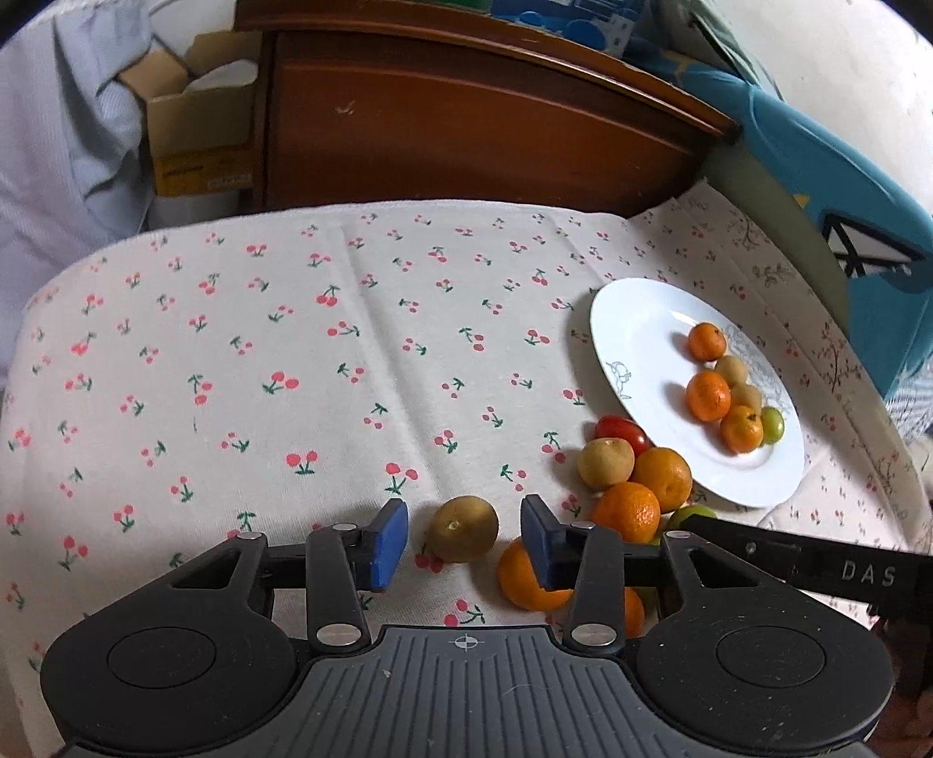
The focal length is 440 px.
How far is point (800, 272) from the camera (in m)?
0.31
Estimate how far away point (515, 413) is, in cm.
22.7
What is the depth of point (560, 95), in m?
0.30
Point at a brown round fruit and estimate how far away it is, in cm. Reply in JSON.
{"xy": [465, 525], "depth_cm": 15.7}
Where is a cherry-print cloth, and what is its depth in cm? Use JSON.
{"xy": [277, 375], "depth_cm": 20.0}
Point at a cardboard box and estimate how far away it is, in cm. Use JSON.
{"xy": [199, 130], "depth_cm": 32.9}
